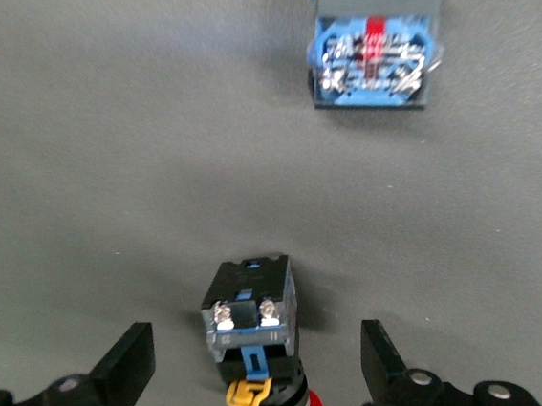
Is point <86, 404> or is point <206, 206> the farther one from the camera? Tell me briefly. Point <206, 206> is further away.
Is point <67, 403> or is point <116, 243> the farther one from the camera? Tell me briefly. Point <116, 243> is further away.
How far is point <166, 266> from me, looking through this camera? Tell me briefly. The camera is 0.159 m from point <166, 266>.
What's the depth to point <175, 169>? Tell me briefly. 0.144 m from the camera.
I'd like the distance from the camera to point <305, 404>. Tell me briefly. Looks like 0.138 m.
